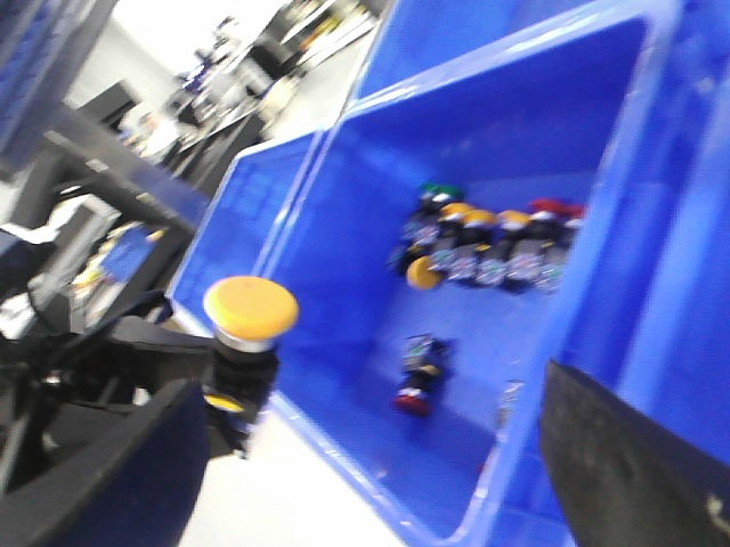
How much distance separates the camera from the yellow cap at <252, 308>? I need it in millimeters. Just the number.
246
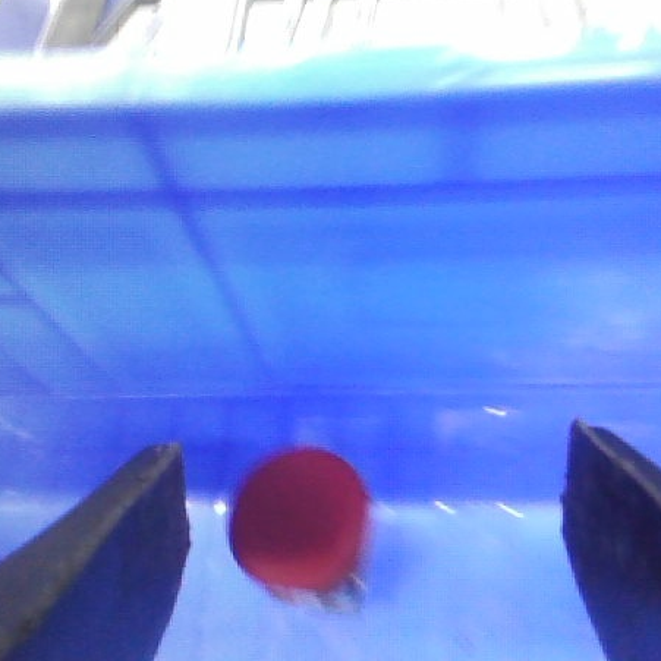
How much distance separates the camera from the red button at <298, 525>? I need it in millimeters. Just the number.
190
